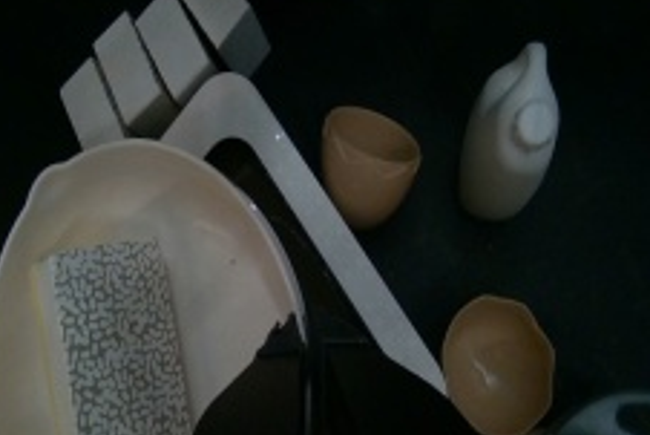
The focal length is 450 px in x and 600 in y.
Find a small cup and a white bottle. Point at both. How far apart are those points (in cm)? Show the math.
Small cup: at (369, 162), depth: about 20.7 cm
White bottle: at (513, 122), depth: about 16.7 cm
Difference across the image: about 4.6 cm
Depth difference = 20.7 - 16.7 = 4.0 cm
Straight-line distance = sqrt(difference across the image^2 + depth difference^2) = sqrt(4.6^2 + 4.0^2) = 6.1 cm
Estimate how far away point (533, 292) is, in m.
0.222
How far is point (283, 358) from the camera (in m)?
0.108
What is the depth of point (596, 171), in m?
0.222
